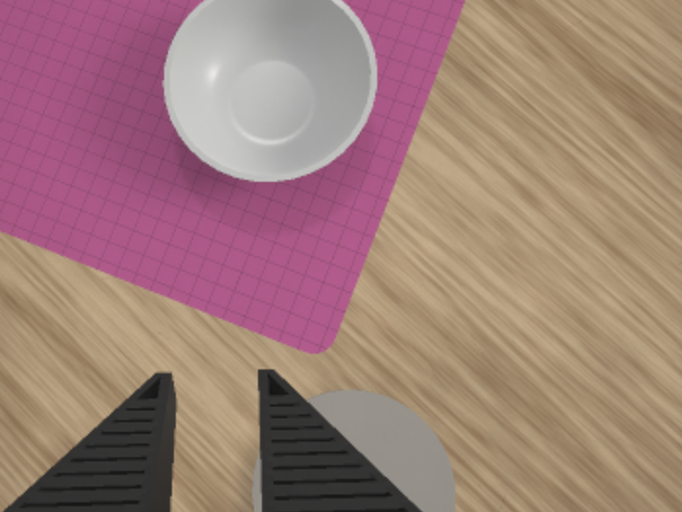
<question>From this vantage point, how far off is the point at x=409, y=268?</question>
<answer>0.313 m.</answer>
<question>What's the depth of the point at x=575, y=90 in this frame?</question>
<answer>0.332 m.</answer>
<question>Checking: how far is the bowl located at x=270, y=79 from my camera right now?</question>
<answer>0.318 m.</answer>
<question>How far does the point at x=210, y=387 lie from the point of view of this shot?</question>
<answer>0.296 m.</answer>
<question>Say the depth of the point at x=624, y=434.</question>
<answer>0.307 m.</answer>
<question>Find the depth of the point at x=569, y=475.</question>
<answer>0.303 m.</answer>
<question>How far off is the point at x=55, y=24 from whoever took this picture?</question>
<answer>0.320 m.</answer>
